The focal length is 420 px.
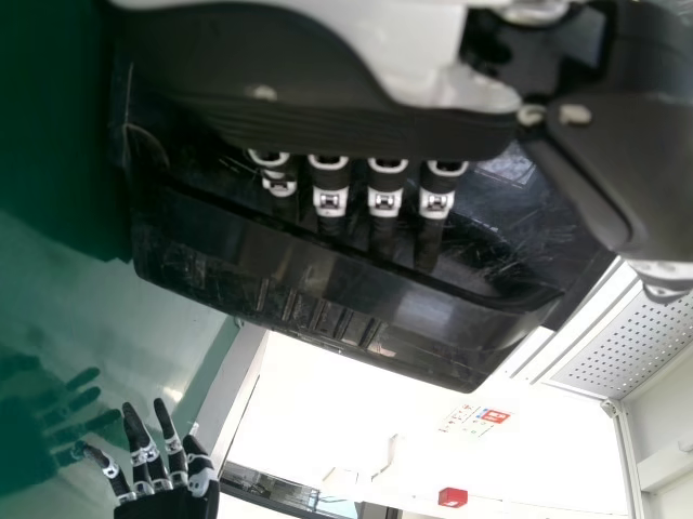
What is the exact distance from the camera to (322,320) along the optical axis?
0.638 feet

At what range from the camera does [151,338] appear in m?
0.269

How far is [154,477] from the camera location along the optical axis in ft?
0.687

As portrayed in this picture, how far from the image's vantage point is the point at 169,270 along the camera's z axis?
198 mm

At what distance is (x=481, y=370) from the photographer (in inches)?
7.77

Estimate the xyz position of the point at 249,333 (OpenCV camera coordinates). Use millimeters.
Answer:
(-149, 116, 573)

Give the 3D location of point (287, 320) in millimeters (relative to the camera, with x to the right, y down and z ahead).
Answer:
(-33, 34, 202)

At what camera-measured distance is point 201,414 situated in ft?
1.520

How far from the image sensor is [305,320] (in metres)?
0.198

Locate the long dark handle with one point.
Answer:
(324,265)

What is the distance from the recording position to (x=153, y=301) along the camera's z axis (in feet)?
0.844
